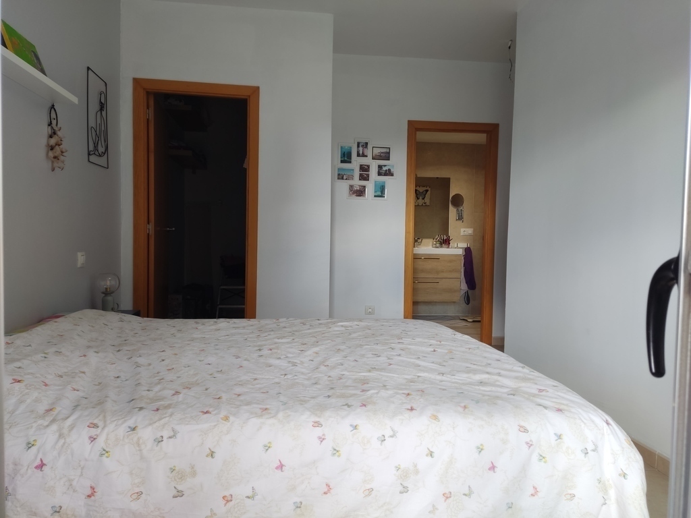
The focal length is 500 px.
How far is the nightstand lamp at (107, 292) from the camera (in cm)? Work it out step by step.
Endpoints: (108, 273), (108, 311)
True size: about 21.8 cm
Size in the image = 311 - 273 = 38 px
Depth = focal length * true size / size in the image = 500 * 21.8 / 38 = 286.8 cm
